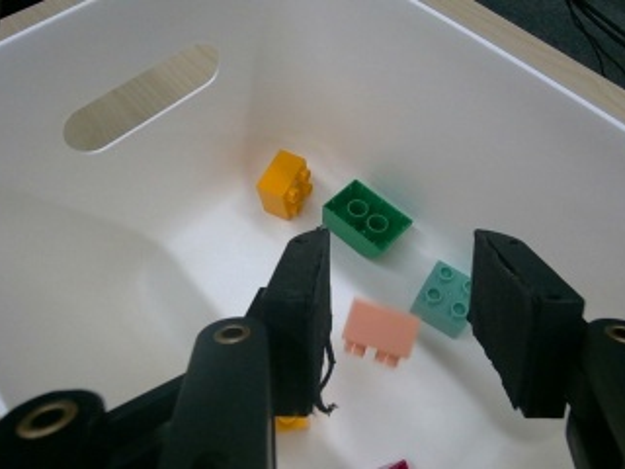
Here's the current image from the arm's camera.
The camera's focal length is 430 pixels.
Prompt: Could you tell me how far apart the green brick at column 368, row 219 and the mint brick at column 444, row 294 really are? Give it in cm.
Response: In the real scene, the green brick at column 368, row 219 and the mint brick at column 444, row 294 are separated by 6.3 cm, point to point.

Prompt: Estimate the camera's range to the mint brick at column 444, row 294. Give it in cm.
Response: Along the camera's viewing axis, the mint brick at column 444, row 294 is 24.2 cm out.

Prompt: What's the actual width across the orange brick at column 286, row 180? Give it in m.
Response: To grasp the orange brick at column 286, row 180, the gripper must open about 0.032 m.

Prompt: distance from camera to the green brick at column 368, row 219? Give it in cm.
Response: The green brick at column 368, row 219 lies at roughly 25.9 cm from the camera.

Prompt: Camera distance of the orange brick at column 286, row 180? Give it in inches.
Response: The camera sees the orange brick at column 286, row 180 at a depth of 10.3 in.

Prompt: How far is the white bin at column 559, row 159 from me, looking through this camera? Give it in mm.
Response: In camera coordinates, the white bin at column 559, row 159 has a depth of 169 mm.

